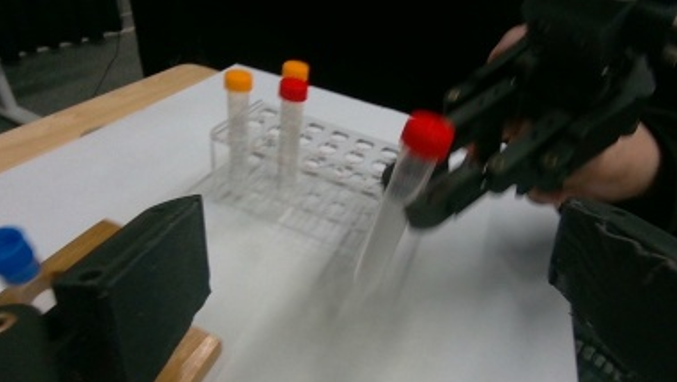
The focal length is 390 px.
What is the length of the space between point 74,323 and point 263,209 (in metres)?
0.29

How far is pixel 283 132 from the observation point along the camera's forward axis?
0.30 metres

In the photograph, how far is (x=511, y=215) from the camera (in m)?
0.40

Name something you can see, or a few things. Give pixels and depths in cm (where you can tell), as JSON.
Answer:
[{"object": "clear rack", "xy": [322, 165]}, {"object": "red-capped tube", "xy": [411, 174], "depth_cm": 17.0}]

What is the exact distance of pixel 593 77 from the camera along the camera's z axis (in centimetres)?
18.5

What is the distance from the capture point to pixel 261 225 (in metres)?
0.34

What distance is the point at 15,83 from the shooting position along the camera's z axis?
1.74 meters

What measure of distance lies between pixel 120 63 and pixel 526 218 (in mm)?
2229

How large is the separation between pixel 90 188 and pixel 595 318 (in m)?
0.39

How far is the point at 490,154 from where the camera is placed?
0.783ft

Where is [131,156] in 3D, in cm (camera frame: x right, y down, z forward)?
(-21.1, -3.5, 39.7)

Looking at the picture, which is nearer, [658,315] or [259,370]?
[658,315]

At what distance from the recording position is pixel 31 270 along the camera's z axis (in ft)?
0.49

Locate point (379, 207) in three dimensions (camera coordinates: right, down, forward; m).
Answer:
(0.020, 0.008, 0.190)

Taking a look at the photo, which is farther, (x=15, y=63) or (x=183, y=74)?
(x=15, y=63)

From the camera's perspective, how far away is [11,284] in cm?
14.7

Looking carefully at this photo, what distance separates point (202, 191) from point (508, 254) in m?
0.29

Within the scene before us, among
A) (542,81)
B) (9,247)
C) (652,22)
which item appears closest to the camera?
(9,247)
